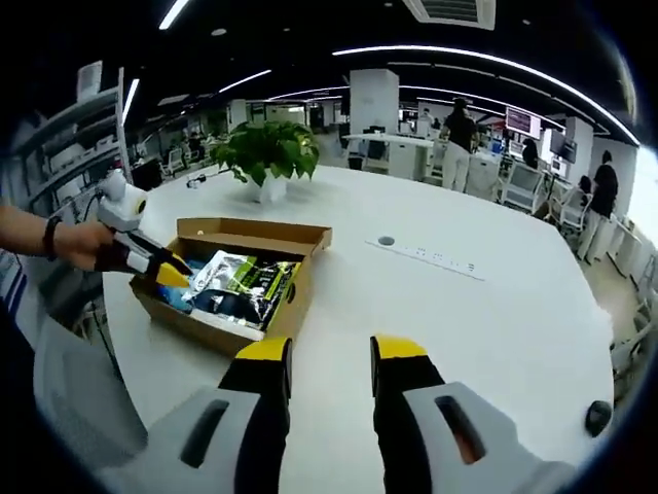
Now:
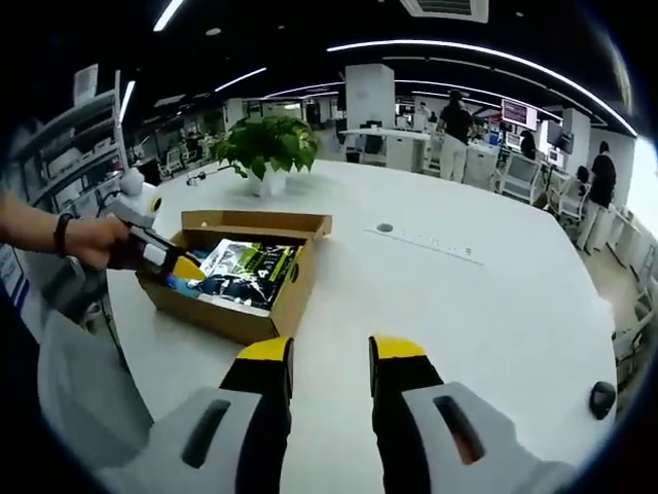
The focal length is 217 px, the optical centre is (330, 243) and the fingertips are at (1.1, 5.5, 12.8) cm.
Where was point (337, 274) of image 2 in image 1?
[336, 288]
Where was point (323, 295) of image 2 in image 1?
[320, 311]
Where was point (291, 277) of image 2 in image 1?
[287, 297]
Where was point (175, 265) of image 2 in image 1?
[158, 273]
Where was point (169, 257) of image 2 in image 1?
[151, 265]
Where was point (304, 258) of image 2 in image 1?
[302, 275]
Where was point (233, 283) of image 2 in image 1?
[227, 300]
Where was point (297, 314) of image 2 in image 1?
[293, 333]
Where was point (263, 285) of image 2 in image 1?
[258, 303]
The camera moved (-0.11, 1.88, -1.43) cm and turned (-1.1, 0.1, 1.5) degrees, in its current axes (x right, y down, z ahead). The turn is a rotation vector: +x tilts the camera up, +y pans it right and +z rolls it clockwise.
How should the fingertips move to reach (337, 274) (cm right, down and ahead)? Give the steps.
Match in image 1: (336, 288)
Lens distortion: too large to triangulate
Estimated depth ≈ 39.3 cm
Right of the camera = (x - centre x) · depth / focal length = (337 - 330) · 39.3 / 217 = 1.3 cm
Down from the camera = (y - centre y) · depth / focal length = (274 - 243) · 39.3 / 217 = 5.6 cm
From the fingertips = (right, down, depth) - fingertips = (1.3, 5.6, 39.3) - (1.1, 5.5, 12.8) = (0.2, 0.1, 26.5) cm
Between the fingers? no
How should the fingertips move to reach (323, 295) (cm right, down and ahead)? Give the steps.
Match in image 1: (320, 311)
Lens distortion: too large to triangulate
Estimated depth ≈ 35.0 cm
Right of the camera ≈ -1.1 cm
Down from the camera ≈ 8.6 cm
From the fingertips = (right, down, depth) - fingertips = (-1.1, 8.6, 35.0) - (1.1, 5.5, 12.8) = (-2.2, 3.1, 22.2) cm
Between the fingers? no
